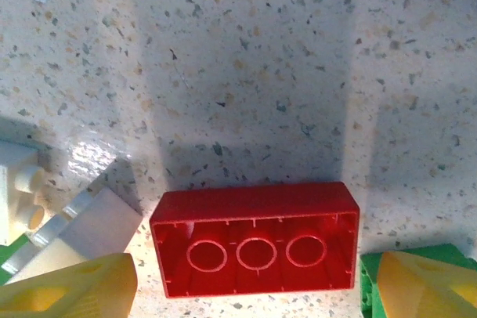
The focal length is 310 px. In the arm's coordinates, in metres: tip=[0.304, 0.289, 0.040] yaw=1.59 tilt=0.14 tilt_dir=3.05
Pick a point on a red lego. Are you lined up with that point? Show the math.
Red lego: at (279, 237)
Spot straight below the gripper: (255, 253)
Gap right in the picture ≈ 0.008 m
Gap up in the picture ≈ 0.004 m
Picture right, in the arm's axes = (cos(yaw), sin(yaw)) = (cos(1.59), sin(1.59)) = (-0.019, 1.000)
Picture up, in the arm's axes = (-sin(yaw), cos(yaw)) = (-1.000, -0.019)
Move = gap right × picture right + gap up × picture up = 0.008 × (-0.019, 1.000) + 0.004 × (-1.000, -0.019) = (-0.004, 0.008) m
New position = tip + move = (0.304, 0.289) + (-0.004, 0.008) = (0.300, 0.297) m
Length of the move = √((-0.004)² + 0.008²) = 0.009 m
Lined up (within 0.02 m)? 0.009 < 0.02, so yes
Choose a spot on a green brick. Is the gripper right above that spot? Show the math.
Green brick: at (446, 253)
Spot straight below the gripper: (255, 253)
Gap right in the picture ≈ 0.076 m
Gap up in the picture ≈ -0.014 m
Picture right, in the arm's axes = (cos(yaw), sin(yaw)) = (cos(1.59), sin(1.59)) = (-0.019, 1.000)
Picture up, in the arm's axes = (-sin(yaw), cos(yaw)) = (-1.000, -0.019)
Move = gap right × picture right + gap up × picture up = 0.076 × (-0.019, 1.000) + (-0.014) × (-1.000, -0.019) = (0.013, 0.076) m
New position = tip + move = (0.304, 0.289) + (0.013, 0.076) = (0.317, 0.365) m
Length of the move = √(0.013² + 0.076²) = 0.077 m
Lined up (within 0.02 m)? 0.077 ≥ 0.02, so no
